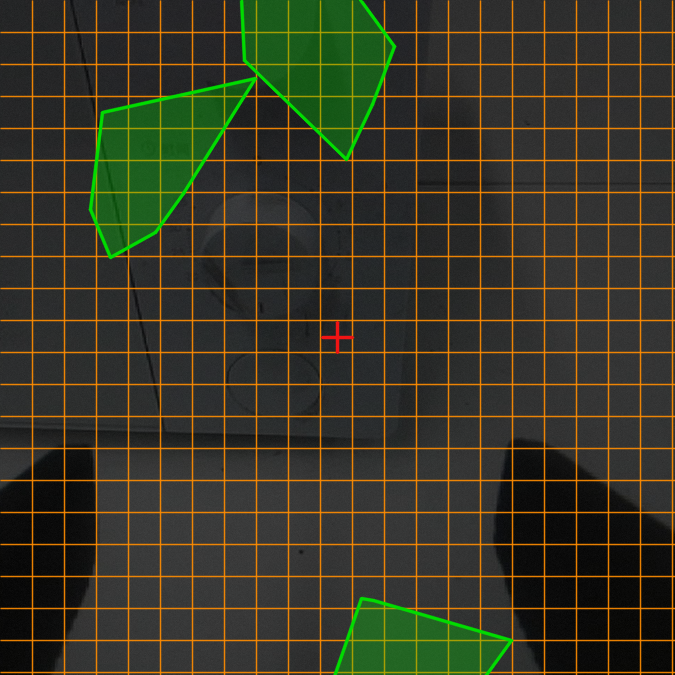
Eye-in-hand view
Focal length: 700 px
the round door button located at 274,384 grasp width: 4 centimetres
